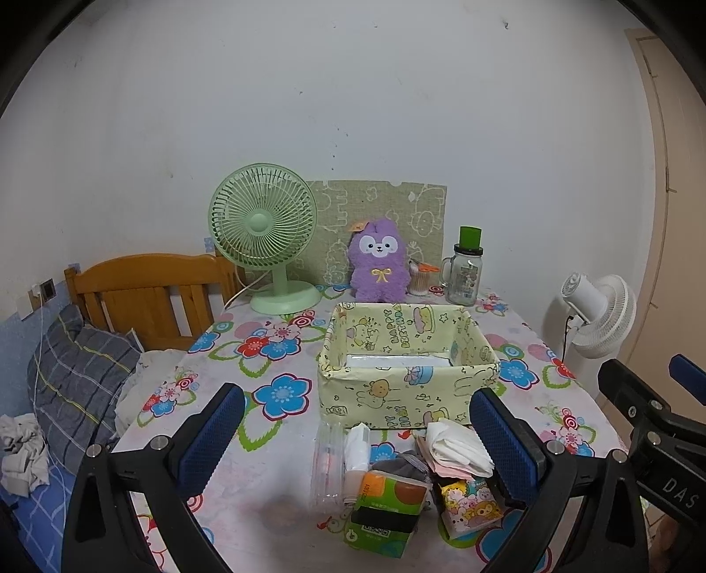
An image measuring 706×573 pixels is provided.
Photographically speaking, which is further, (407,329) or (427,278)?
(427,278)

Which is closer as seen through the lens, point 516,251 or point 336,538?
point 336,538

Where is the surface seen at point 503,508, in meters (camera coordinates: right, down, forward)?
(0.150, 0.203, 0.188)

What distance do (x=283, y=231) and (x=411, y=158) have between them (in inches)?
15.54

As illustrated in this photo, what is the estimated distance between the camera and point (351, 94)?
538 mm

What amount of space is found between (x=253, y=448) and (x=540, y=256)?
35.77 inches

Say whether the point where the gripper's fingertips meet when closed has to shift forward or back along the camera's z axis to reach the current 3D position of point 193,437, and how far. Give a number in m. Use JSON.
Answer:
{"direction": "back", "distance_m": 0.062}

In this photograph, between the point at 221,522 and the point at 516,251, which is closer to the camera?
the point at 221,522

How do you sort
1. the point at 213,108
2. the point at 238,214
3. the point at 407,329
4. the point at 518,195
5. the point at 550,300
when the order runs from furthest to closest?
1. the point at 550,300
2. the point at 518,195
3. the point at 213,108
4. the point at 238,214
5. the point at 407,329

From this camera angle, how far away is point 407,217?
0.683 meters

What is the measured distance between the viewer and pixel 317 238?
0.706 metres

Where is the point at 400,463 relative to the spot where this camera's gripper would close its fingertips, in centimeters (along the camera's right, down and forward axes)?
(4.3, 11.2, 9.3)

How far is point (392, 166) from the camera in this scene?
62.6cm

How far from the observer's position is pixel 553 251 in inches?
27.85

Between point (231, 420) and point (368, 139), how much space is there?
0.696m

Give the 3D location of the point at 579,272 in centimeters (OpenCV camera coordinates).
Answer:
(81.7, -13.3, 73.3)

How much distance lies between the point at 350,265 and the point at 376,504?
0.625m

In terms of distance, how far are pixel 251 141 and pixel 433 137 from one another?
0.479 metres

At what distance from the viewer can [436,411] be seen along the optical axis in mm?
281

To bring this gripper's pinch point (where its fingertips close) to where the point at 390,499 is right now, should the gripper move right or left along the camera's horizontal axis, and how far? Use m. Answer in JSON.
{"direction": "right", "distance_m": 0.029}

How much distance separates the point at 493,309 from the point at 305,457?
0.548 metres

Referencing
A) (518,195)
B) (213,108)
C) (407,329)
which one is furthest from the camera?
(518,195)

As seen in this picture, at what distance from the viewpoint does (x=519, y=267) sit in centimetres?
73.4

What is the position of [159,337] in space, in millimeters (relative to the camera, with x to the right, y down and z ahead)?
(-716, 107, 801)

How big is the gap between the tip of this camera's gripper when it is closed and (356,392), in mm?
149

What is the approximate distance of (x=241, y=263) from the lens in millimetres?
516

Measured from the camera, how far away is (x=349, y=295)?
687 mm
